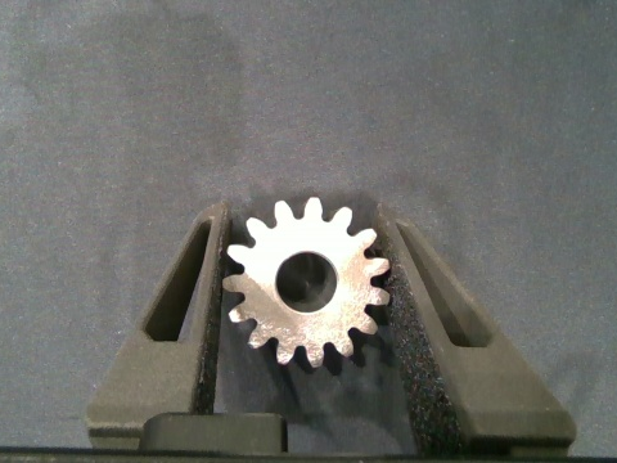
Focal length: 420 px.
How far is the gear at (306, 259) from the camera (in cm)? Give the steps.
True span ≈ 3.7 cm
Endpoints: (306, 203), (306, 354)
Span in pixels = 354 - 203 = 151 px
Distance = focal length × true span / span in pixels = 420 × 3.7 / 151 = 10.3 cm
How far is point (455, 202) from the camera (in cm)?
13.1
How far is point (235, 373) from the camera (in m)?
0.13
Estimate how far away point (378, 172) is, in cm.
13.0
